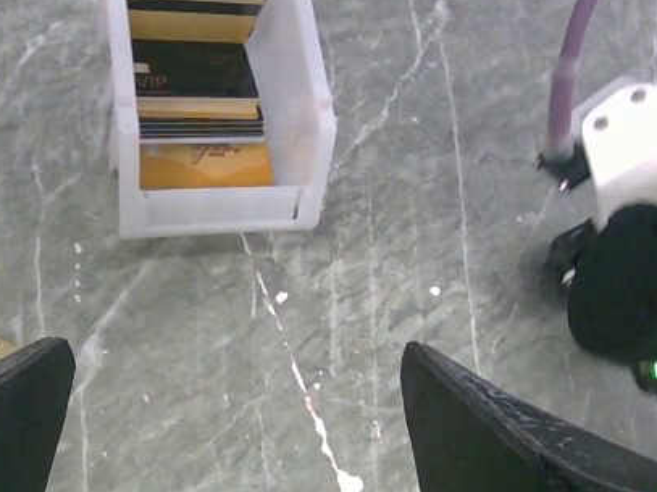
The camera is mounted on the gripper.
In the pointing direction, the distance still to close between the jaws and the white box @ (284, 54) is 0.278m.
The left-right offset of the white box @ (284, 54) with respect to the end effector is 0.011m right.
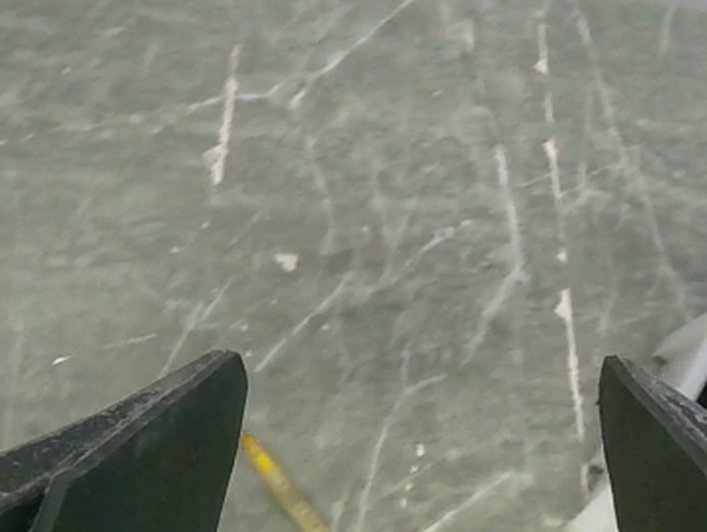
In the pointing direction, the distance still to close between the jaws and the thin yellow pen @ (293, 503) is 0.086m.
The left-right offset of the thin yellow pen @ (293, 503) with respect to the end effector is 0.084m left.
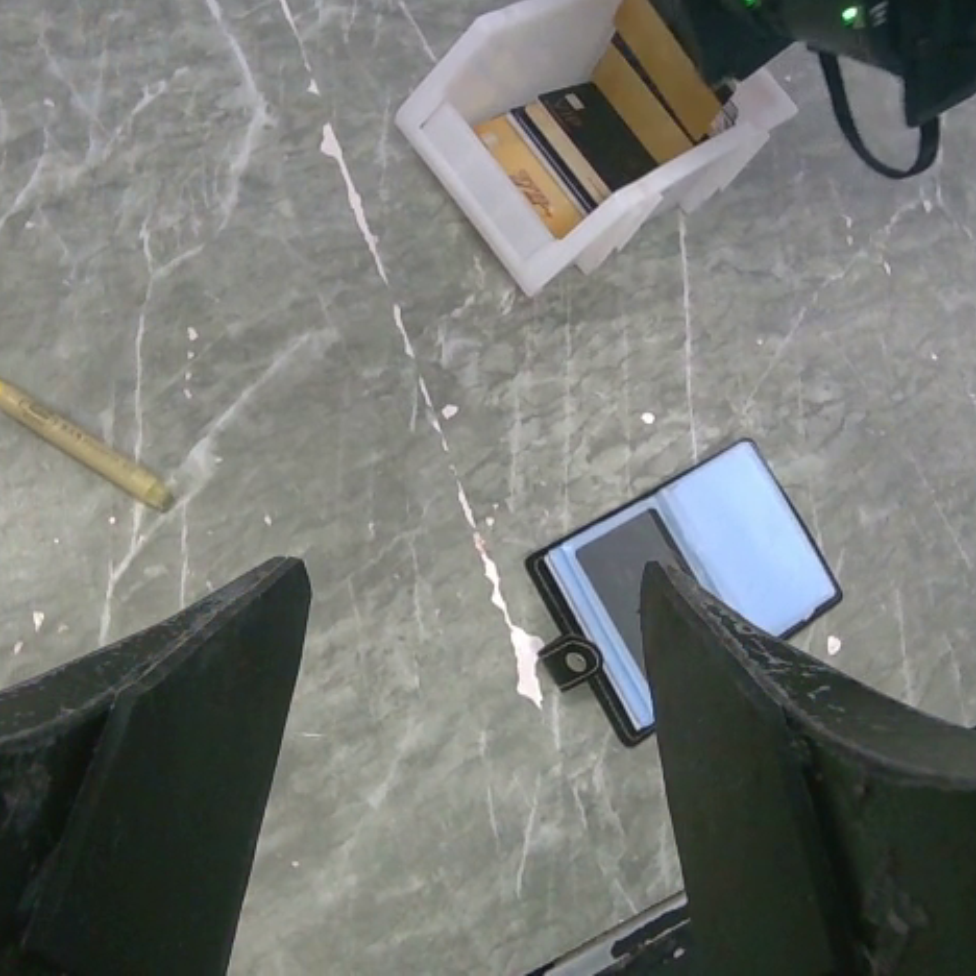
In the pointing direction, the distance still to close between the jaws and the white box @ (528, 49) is 0.372m.
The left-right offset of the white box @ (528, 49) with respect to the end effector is 0.007m right.
